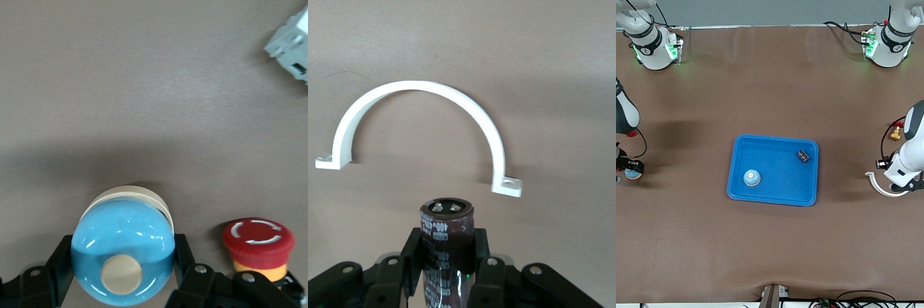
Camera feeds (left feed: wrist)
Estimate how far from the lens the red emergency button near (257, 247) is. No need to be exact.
roughly 14 cm

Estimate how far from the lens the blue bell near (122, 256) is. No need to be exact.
roughly 12 cm

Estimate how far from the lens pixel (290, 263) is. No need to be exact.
roughly 17 cm

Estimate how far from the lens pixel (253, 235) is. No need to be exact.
roughly 15 cm

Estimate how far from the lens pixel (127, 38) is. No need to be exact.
roughly 15 cm

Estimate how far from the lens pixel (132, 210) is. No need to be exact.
roughly 13 cm

